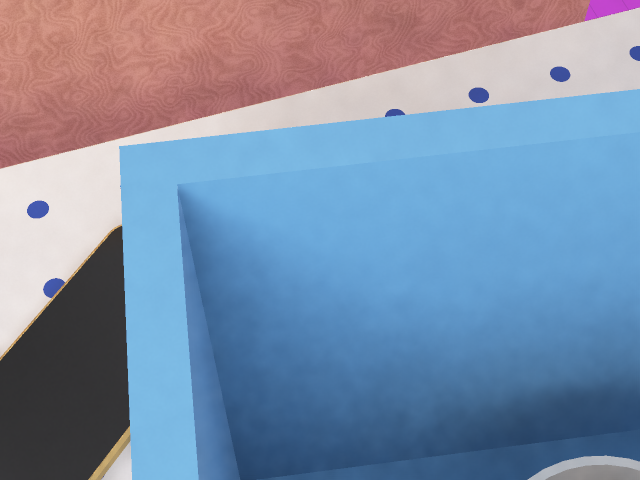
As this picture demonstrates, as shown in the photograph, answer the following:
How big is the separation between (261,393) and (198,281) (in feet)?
0.273

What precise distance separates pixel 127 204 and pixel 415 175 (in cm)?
7.3

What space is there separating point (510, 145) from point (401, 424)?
0.177m

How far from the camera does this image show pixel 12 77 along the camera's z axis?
0.670 metres

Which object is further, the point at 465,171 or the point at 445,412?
the point at 445,412

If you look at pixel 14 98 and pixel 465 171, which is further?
pixel 14 98

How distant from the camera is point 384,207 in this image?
0.919 feet

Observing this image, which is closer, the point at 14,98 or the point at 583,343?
the point at 583,343

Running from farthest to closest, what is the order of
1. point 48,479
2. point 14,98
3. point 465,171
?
1. point 14,98
2. point 48,479
3. point 465,171

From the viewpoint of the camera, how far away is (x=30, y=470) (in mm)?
441

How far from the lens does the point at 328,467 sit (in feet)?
1.451

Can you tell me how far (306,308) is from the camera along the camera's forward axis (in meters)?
0.322

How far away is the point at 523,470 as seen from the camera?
444mm

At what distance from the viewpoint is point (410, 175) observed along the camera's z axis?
26.9 centimetres

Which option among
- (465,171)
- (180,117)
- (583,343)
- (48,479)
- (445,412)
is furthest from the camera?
(180,117)

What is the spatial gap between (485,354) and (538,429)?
0.086 metres

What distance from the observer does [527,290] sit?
0.331 meters

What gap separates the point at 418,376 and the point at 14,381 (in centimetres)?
19.1

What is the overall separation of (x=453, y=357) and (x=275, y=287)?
87 millimetres

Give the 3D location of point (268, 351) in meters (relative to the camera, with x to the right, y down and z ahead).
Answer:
(-0.017, 0.036, 0.343)

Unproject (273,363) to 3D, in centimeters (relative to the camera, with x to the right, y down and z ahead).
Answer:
(-1.6, 4.1, 35.1)

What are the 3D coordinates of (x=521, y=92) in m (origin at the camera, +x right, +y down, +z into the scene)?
(0.107, -0.078, 0.558)

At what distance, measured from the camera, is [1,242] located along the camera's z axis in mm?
511
